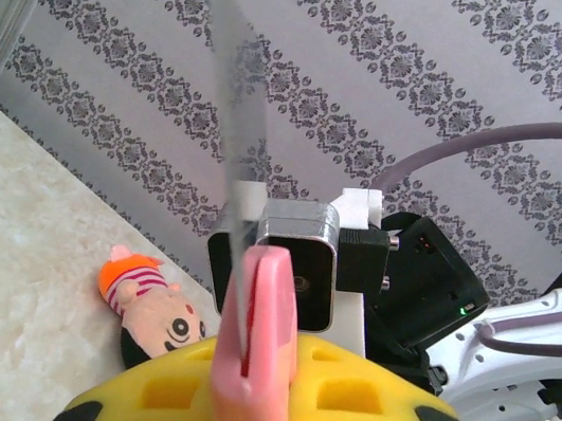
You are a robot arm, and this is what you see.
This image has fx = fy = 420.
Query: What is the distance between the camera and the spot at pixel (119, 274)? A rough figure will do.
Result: Around 52cm.
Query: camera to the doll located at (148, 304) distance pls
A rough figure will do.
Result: Around 49cm.
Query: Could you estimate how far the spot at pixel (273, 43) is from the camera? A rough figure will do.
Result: Around 63cm.
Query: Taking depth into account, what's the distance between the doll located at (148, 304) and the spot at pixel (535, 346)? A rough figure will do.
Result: Around 39cm.
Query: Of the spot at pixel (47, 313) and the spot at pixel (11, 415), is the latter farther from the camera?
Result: Nope.
